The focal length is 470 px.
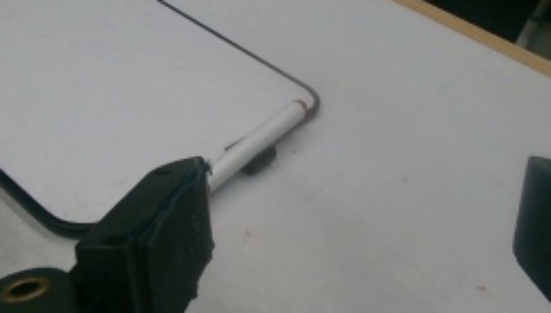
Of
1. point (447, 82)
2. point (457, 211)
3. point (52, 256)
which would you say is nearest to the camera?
point (52, 256)

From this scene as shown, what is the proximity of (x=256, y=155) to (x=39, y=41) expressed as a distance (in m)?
0.14

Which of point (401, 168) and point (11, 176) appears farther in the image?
point (401, 168)

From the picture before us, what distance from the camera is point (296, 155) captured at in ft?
0.78

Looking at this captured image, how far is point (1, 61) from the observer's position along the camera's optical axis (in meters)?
0.25

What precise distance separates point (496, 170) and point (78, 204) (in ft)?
0.70

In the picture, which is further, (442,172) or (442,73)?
(442,73)

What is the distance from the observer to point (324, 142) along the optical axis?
24.9 cm

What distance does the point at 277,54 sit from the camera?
0.32 m

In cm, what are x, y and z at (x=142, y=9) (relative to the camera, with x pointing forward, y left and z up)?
(32.3, 8.6, 9.7)

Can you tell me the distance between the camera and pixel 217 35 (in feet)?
1.03

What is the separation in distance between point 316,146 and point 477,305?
0.11 m

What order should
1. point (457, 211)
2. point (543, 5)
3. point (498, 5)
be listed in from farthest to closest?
point (498, 5) > point (543, 5) > point (457, 211)

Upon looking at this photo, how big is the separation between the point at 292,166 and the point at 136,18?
157mm

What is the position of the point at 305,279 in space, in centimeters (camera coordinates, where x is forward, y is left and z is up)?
(17.9, -1.2, -4.8)

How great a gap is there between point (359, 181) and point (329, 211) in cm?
2.9

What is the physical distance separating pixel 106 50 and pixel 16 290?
22.9 centimetres

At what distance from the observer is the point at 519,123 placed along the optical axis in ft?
1.00

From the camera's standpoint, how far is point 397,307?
0.17 metres

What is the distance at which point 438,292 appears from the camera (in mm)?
183

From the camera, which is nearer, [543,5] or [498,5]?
[543,5]

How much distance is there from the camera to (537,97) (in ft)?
1.12

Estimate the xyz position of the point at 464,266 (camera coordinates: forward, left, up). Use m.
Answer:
(0.197, -0.084, -0.049)
